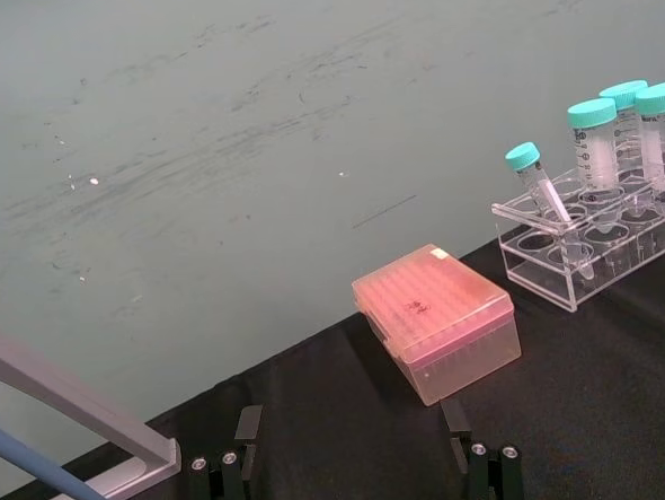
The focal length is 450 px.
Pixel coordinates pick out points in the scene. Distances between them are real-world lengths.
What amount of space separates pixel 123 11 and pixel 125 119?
0.424 feet

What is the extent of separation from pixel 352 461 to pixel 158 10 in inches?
22.17

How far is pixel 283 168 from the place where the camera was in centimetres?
66.2

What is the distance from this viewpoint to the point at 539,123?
0.770m

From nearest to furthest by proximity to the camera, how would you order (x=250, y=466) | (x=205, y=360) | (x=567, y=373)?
(x=250, y=466) < (x=567, y=373) < (x=205, y=360)

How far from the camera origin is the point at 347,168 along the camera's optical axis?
0.691 meters

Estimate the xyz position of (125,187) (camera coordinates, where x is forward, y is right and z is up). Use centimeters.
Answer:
(60.6, -28.4, 8.5)

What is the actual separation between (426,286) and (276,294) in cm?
41.8

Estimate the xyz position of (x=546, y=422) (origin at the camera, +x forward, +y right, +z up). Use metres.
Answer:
(0.265, 0.128, -0.103)

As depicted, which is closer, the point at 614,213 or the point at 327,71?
the point at 614,213

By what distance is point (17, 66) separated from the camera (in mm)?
529

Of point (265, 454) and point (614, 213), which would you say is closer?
point (265, 454)

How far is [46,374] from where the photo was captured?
0.942 feet

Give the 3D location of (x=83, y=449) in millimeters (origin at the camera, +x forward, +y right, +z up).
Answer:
(709, -397, -319)

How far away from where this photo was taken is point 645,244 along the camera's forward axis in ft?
1.163

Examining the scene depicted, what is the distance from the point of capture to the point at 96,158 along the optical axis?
585 millimetres

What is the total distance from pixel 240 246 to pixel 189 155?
15.3cm

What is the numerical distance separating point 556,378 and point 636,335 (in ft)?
0.209

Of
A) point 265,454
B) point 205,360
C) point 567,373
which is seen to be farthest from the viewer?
point 205,360

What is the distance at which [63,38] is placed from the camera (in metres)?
0.534

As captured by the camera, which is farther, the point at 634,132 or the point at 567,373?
the point at 634,132

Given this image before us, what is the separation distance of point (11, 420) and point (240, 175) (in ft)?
1.640

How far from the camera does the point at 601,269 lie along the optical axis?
1.153ft
